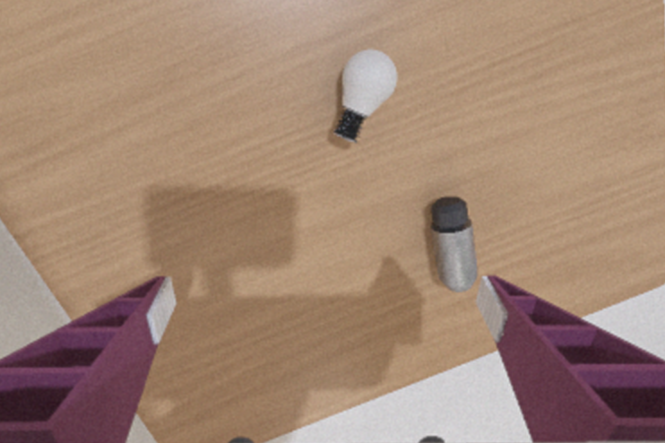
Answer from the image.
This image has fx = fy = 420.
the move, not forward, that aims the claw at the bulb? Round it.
Right: 1 in, then up: 2 in.
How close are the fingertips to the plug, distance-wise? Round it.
4 in.
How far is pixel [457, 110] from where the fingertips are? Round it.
5 in.
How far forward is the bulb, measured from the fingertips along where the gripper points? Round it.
3 in.
